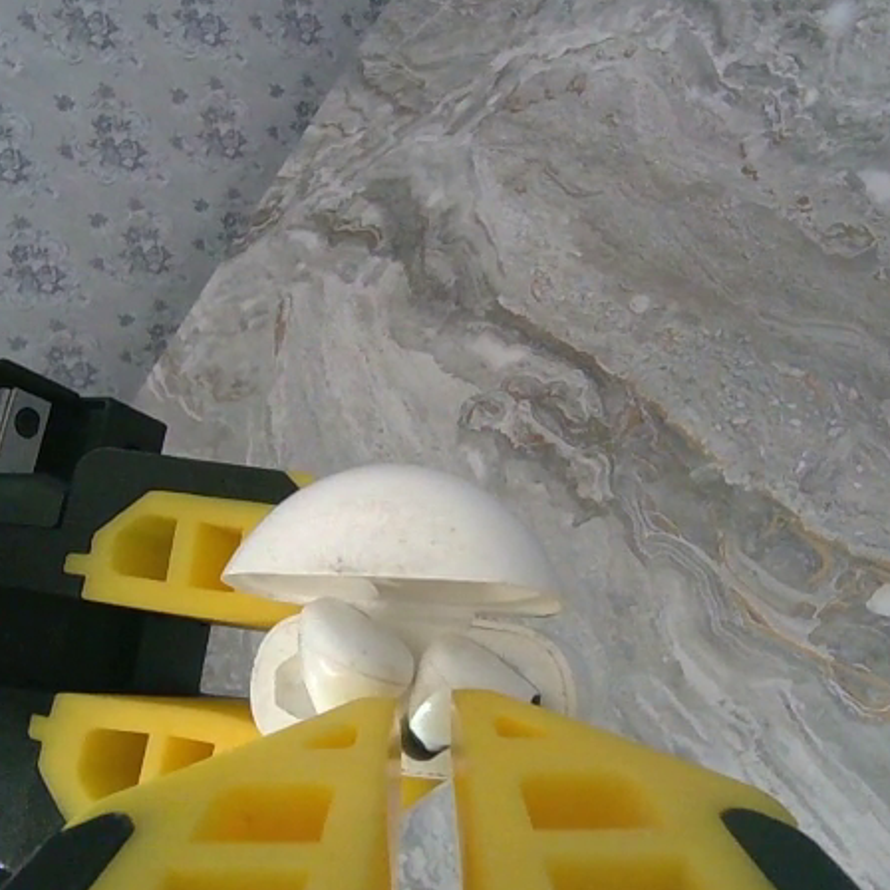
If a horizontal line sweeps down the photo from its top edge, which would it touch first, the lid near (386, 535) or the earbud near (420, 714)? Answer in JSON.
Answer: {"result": "the lid"}
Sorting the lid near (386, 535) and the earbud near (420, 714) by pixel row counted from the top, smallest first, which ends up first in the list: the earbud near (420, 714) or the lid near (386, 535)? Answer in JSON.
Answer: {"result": "the lid"}
